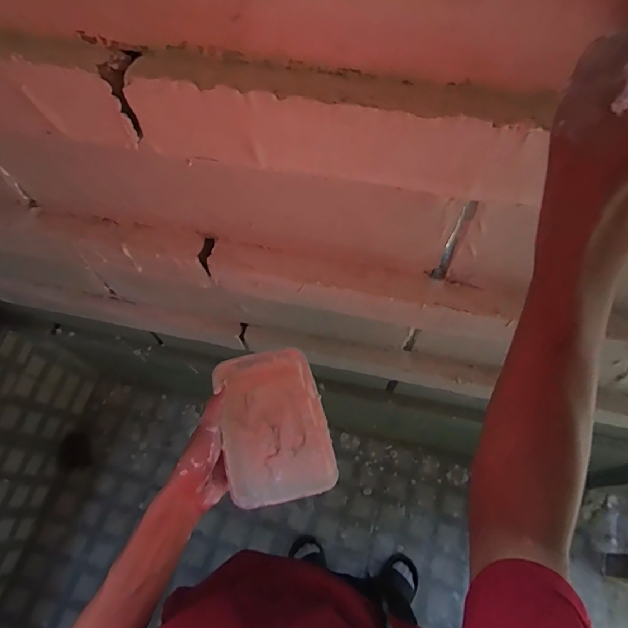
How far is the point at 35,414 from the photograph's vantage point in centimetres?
129.0

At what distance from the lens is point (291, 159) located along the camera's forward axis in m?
0.39

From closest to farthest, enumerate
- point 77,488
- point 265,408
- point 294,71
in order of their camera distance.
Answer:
point 294,71 → point 265,408 → point 77,488

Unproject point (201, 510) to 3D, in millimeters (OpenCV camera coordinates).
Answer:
(-118, 206, 440)

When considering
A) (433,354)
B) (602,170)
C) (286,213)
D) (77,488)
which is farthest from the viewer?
(77,488)

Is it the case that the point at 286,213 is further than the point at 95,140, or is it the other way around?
the point at 286,213

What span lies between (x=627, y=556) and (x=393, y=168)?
1.57m

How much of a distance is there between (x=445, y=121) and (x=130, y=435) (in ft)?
5.22

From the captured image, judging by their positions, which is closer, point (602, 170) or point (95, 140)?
point (602, 170)

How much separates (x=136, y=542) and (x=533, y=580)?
349 mm

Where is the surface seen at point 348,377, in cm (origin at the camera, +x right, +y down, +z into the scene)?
(8.9, 16.5, 108.5)

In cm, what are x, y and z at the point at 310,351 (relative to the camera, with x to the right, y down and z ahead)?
(-0.6, 7.3, 81.7)

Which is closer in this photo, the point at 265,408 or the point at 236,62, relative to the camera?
the point at 236,62

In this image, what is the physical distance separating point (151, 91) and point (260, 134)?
9.5cm

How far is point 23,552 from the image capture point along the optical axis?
4.310 feet

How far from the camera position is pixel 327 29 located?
322 mm

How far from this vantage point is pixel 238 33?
34.1 cm

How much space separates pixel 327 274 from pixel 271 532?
3.664ft

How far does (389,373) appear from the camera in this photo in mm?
834

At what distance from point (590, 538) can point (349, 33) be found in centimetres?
168.8

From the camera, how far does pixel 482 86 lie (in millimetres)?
325

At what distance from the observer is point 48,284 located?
0.92 m

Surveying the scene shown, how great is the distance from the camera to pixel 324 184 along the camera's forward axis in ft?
1.88
